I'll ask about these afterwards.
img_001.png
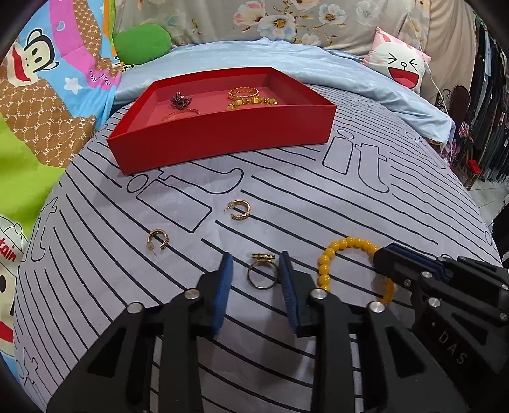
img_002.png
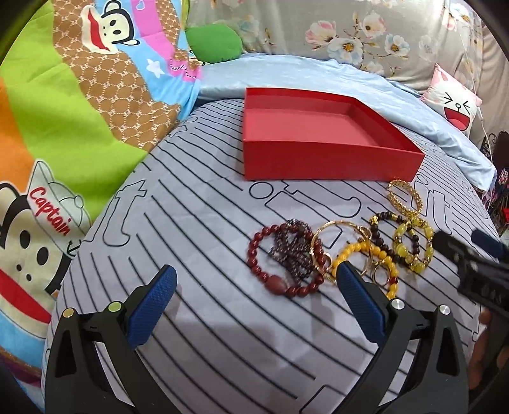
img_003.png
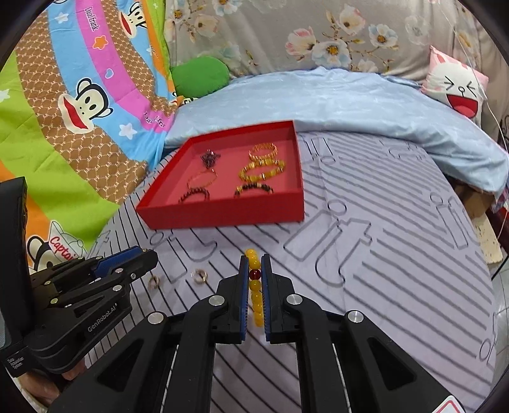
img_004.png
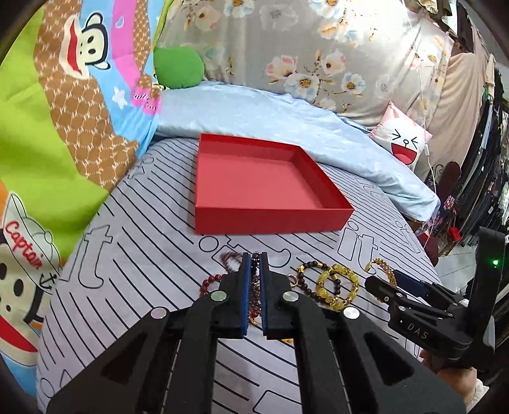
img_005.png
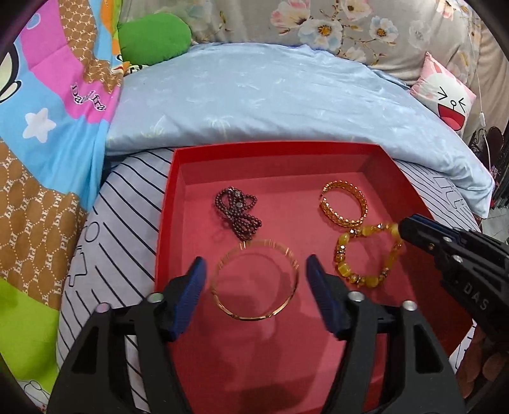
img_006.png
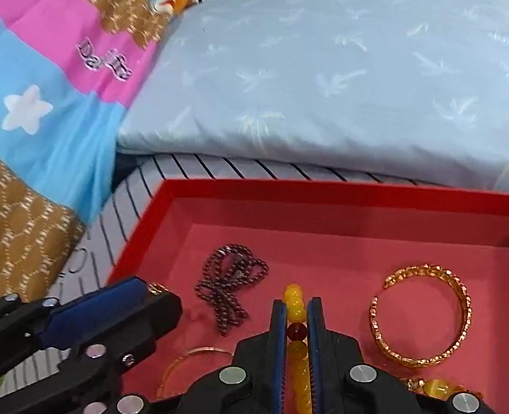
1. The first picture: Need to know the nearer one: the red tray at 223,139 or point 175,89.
the red tray at 223,139
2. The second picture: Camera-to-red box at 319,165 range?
7.7 inches
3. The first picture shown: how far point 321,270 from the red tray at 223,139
5.7 inches
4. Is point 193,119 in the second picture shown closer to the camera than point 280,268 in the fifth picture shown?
no
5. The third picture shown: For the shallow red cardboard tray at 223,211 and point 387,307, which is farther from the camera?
the shallow red cardboard tray at 223,211
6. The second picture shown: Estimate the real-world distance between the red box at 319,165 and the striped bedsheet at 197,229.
5.4 inches
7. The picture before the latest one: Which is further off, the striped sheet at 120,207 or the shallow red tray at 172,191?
the striped sheet
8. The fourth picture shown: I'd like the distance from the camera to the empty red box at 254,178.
15.0 inches
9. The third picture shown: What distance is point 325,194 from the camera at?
10.4 inches
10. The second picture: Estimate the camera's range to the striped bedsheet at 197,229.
6.7 inches
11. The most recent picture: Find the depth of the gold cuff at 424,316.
6.0 inches
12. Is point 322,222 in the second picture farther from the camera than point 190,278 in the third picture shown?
no
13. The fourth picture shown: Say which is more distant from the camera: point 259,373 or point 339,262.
point 339,262
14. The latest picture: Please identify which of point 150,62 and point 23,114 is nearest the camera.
point 23,114
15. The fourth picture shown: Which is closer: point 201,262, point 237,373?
point 237,373
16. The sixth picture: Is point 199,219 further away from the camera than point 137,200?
no
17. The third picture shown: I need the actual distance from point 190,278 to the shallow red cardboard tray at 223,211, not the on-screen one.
3.5 inches
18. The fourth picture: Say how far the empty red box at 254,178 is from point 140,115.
13.7 inches
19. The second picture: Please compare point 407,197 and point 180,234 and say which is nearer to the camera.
point 180,234
